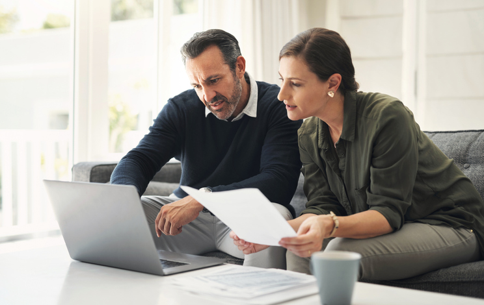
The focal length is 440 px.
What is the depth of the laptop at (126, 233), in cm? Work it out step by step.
Endpoints: (61, 232), (224, 260)
Physical size ≈ 35.8 cm
Size in pixels = sqrt((224 - 61)^2 + (260 - 232)^2) = 165 px
Distance = focal length * physical size / size in pixels = 440 * 35.8 / 165 = 95.5 cm
